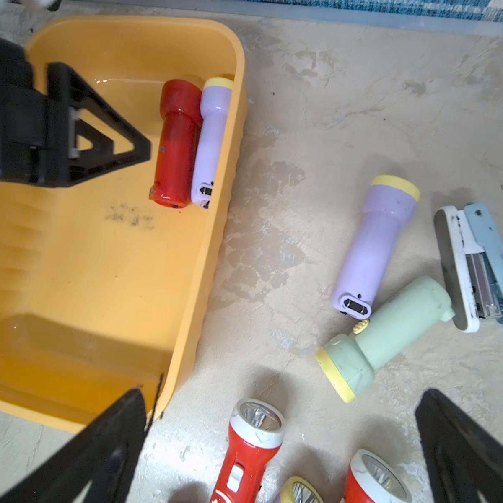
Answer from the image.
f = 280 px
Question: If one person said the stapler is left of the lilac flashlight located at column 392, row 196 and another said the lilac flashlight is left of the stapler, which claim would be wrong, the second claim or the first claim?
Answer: The first claim

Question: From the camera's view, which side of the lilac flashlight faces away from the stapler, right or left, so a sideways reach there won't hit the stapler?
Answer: Left

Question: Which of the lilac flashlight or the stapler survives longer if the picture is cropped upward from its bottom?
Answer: The lilac flashlight

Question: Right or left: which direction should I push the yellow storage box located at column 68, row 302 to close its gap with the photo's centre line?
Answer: Right

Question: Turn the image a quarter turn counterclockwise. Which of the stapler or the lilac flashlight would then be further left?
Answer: The lilac flashlight

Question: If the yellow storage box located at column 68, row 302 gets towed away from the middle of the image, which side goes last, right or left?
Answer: Right

